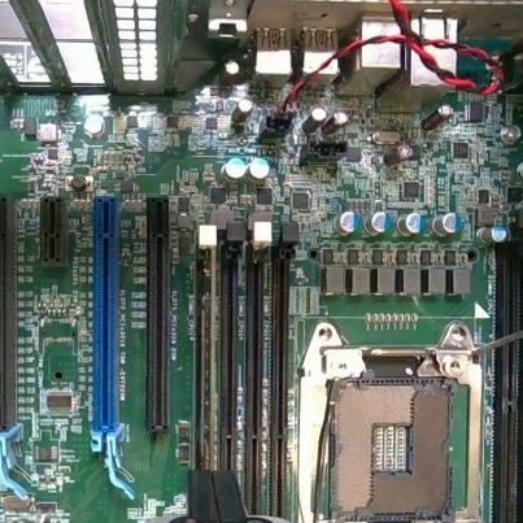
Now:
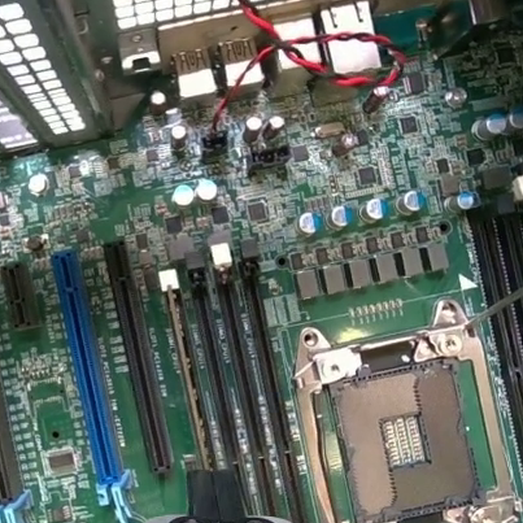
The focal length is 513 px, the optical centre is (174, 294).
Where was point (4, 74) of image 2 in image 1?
[108, 2]
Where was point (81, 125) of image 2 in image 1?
[153, 76]
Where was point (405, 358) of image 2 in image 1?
[409, 371]
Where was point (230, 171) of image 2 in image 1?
[283, 156]
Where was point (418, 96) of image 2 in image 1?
[475, 125]
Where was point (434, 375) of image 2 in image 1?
[432, 392]
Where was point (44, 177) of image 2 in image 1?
[102, 120]
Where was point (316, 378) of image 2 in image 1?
[322, 372]
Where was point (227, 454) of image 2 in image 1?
[222, 428]
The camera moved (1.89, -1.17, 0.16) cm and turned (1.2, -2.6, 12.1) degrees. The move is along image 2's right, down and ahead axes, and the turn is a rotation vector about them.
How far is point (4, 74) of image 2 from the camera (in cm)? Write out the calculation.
In image 1: (108, 2)
Lens distortion: small
Without the rotation = (108, 2) rotated by (-1.2, 2.6, -12.1) degrees = (75, 35)
Shift in x = 75 - 4 = 71 px
Pixels from centre = 75 - 174 = -99 px
Depth = (focal length * move right - pixels from centre * move ahead) / shift = (513 * 1.89 - (-99) * 0.16) / 71 = (969.57 - (-15.84)) / 71 = 985.41 / 71 = 13.9 cm
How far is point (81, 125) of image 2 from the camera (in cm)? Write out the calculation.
In image 1: (153, 76)
Lens distortion: small
Without the rotation = (153, 76) rotated by (-1.2, 2.6, -12.1) degrees = (133, 96)
Shift in x = 133 - 81 = 52 px
Pixels from centre = 133 - 174 = -41 px
Depth = (focal length * move right - pixels from centre * move ahead) / shift = (513 * 1.89 - (-41) * 0.16) / 52 = (969.57 - (-6.56)) / 52 = 976.13 / 52 = 18.8 cm
